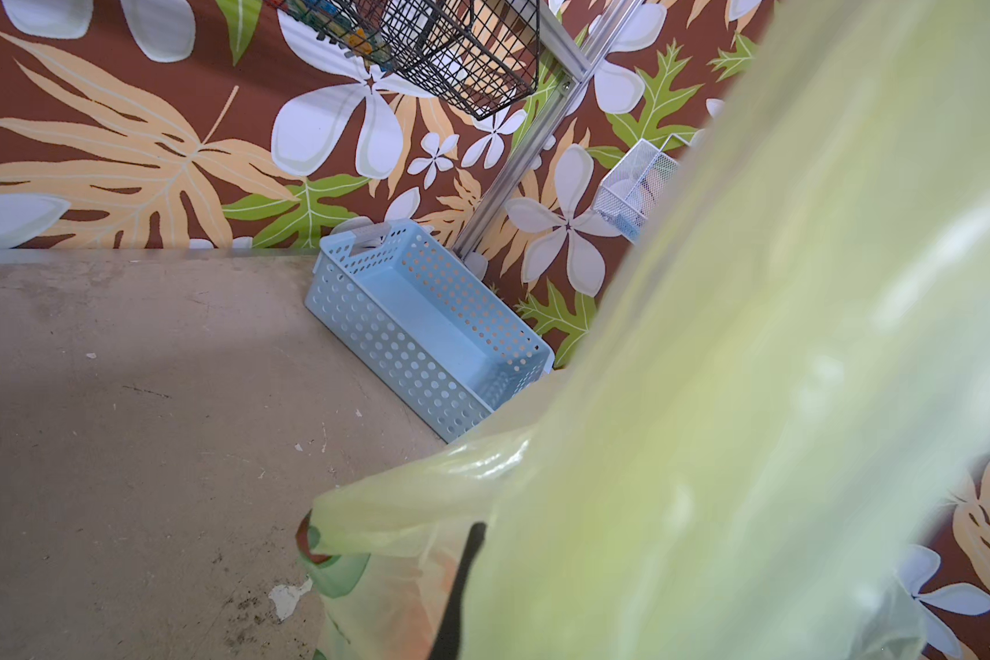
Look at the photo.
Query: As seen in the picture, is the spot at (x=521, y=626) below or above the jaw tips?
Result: below
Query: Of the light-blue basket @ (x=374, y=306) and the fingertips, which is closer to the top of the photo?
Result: the light-blue basket @ (x=374, y=306)
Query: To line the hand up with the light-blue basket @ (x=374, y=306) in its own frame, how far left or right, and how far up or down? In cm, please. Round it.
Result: left by 12 centimeters, then down by 8 centimeters
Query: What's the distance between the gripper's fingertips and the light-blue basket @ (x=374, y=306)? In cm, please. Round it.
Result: roughly 35 centimeters
